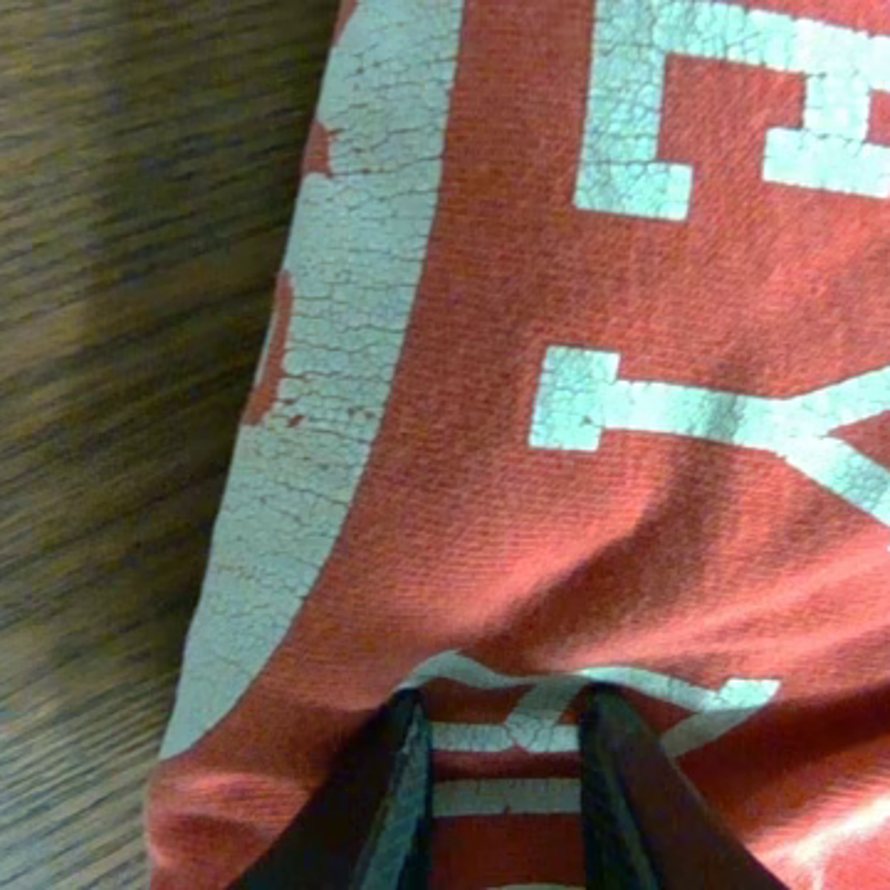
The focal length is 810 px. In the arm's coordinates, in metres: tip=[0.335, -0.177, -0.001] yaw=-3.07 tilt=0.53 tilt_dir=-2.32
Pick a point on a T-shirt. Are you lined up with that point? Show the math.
T-shirt: at (772, 411)
Going straight down, the gripper lands at: (500, 730)
Error right in the picture ≈ 0.017 m
Error up in the picture ≈ 0.039 m
Picture right, in the arm's axes = (cos(yaw), sin(yaw)) = (cos(-3.07), sin(-3.07)) = (-0.997, -0.072)
Picture up, in the arm's axes = (-sin(yaw), cos(yaw)) = (0.072, -0.997)
Move = error right * picture right + error up * picture up = 0.017 * (-0.997, -0.072) + 0.039 * (0.072, -0.997) = (-0.014, -0.040) m
New position = tip + move = (0.335, -0.177) + (-0.014, -0.040) = (0.321, -0.217) m
Length of the move = sqrt((-0.014)^2 + (-0.040)^2) = 0.042 m
Lined up (within 0.02 m)? 0.042 >= 0.02, so no
